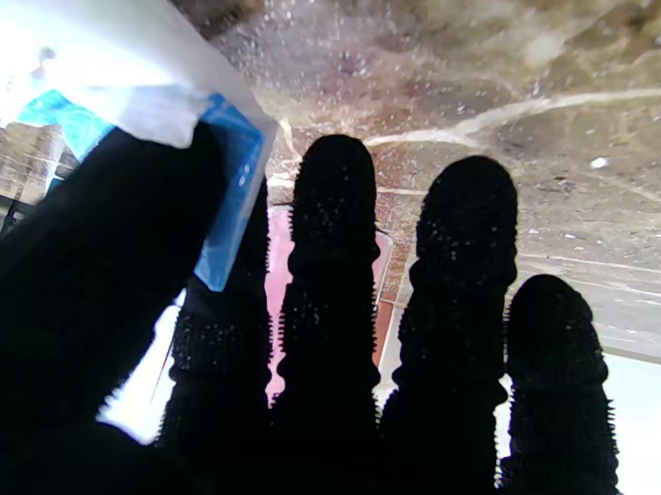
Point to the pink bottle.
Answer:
[281, 293]

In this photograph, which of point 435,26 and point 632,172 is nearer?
point 435,26

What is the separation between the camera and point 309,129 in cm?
14.1

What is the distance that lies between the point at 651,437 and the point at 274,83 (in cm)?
57.7

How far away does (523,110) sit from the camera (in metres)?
0.103

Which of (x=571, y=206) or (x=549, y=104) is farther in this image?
(x=571, y=206)

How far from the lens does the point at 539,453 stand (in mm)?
103

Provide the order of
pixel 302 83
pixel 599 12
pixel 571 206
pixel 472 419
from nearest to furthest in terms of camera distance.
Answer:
pixel 599 12 → pixel 472 419 → pixel 302 83 → pixel 571 206

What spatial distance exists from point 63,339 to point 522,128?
105 mm

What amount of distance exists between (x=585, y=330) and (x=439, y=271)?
42 mm

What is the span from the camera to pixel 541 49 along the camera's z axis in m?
0.084

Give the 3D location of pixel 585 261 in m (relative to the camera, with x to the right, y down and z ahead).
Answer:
(0.108, 0.006, 0.197)

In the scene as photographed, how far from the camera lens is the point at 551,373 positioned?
0.106 meters

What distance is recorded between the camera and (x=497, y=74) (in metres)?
0.094

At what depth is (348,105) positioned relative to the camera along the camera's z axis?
0.120 meters

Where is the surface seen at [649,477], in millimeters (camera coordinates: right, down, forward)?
(338, 246, 483)

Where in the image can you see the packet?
(41, 56)

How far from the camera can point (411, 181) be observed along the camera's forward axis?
16.1 centimetres

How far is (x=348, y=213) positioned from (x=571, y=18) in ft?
0.162
